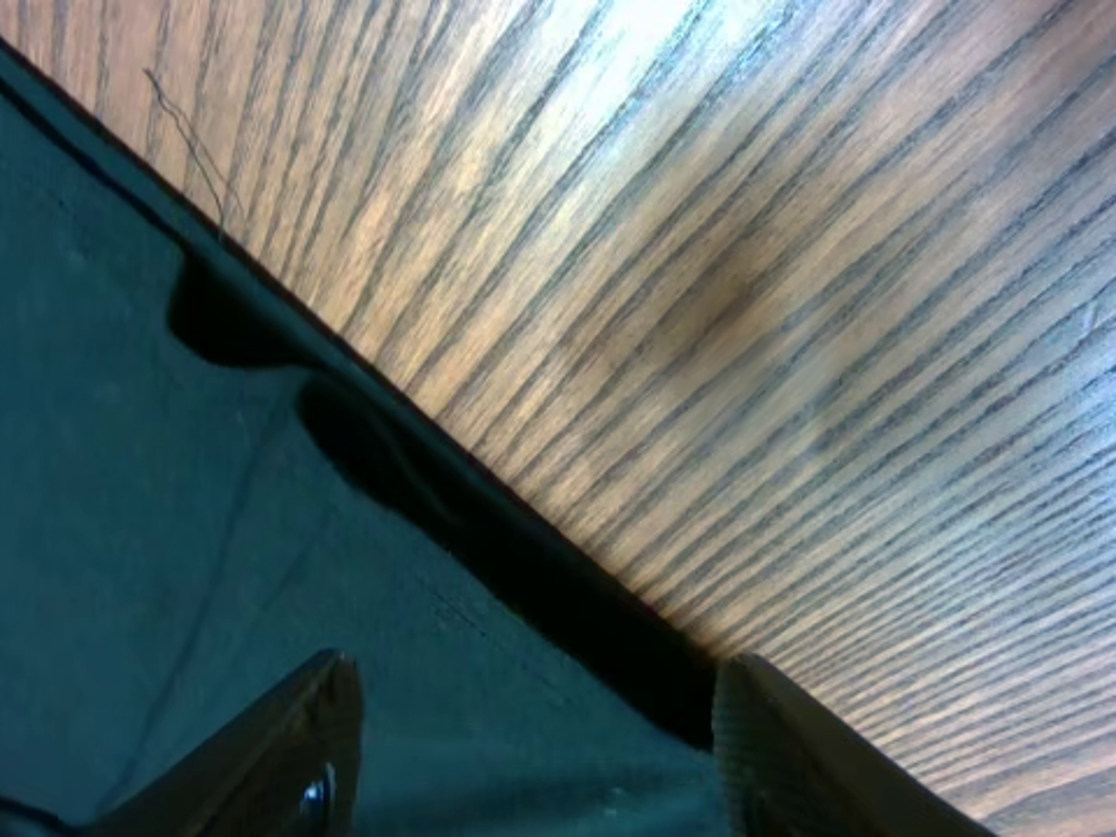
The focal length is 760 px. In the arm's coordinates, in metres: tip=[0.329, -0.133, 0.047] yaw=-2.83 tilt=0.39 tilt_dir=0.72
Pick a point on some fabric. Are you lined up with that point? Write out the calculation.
Fabric: pixel (94, 545)
Spot straight below the gripper: (643, 451)
Gap right in the picture ≈ -0.164 m
Gap up in the picture ≈ -0.075 m
Picture right, in the arm's axes = (cos(yaw), sin(yaw)) = (cos(-2.83), sin(-2.83)) = (-0.952, -0.307)
Picture up, in the arm's axes = (-sin(yaw), cos(yaw)) = (0.307, -0.952)
Move = gap right * picture right + gap up * picture up = -0.164 * (-0.952, -0.307) + (-0.075) * (0.307, -0.952) = (0.133, 0.122) m
Target = tip + move = (0.329, -0.133) + (0.133, 0.122) = (0.462, -0.011) m
Length of the move = sqrt(0.133^2 + 0.122^2) = 0.180 m
Lined up (within 0.02 m)? 0.180 >= 0.02, so no
